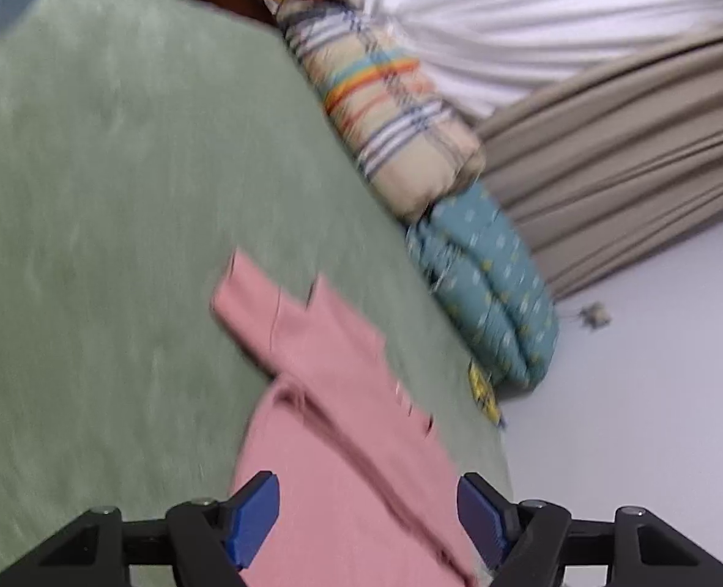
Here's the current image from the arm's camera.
How far does the plaid pillow at x=390, y=106 sit from the green blanket at x=97, y=233? Roughly is fine. -> Straight line: 4 feet.
How far does the teal pillow at x=488, y=295 sit from the surface at x=419, y=211? Roughly is fine. -> Straight line: 1 foot.
How far does the surface at x=55, y=130 sit from the surface at x=286, y=287? Roughly is fine. -> Straight line: 1 foot.
How far does the surface at x=544, y=277 sit from the surface at x=600, y=370? Roughly is fine. -> Straight line: 2 feet.
How far does the surface at x=577, y=140 sit from the surface at x=315, y=176? Roughly is fine. -> Straight line: 4 feet.
Which object has the greater depth, the green blanket at x=97, y=233 or the teal pillow at x=488, y=295? -> The teal pillow is further.
